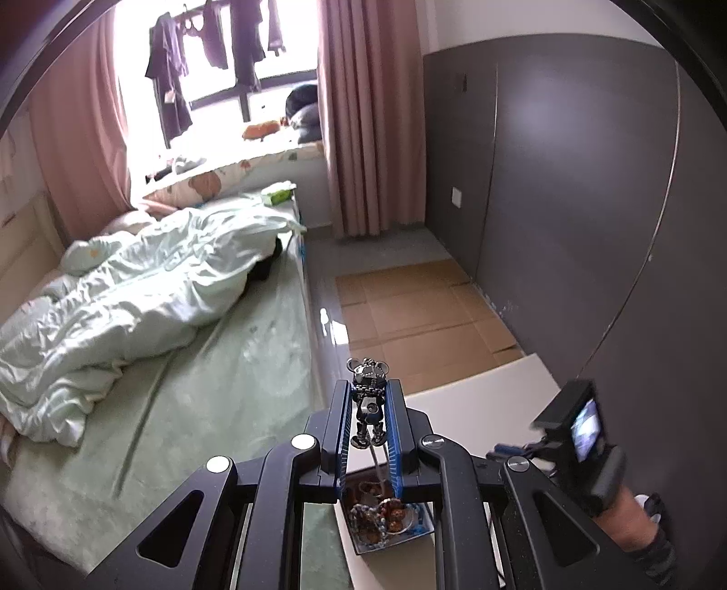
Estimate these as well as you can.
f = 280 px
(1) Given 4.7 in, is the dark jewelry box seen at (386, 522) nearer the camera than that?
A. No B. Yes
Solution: A. No
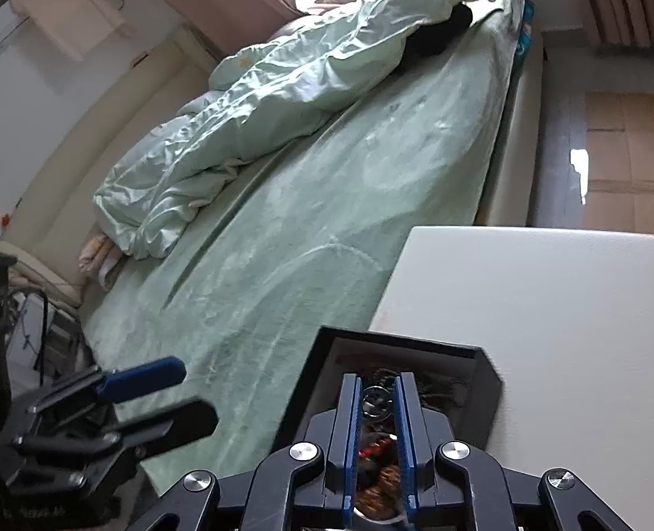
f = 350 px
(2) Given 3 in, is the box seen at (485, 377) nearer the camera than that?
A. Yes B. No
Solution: B. No
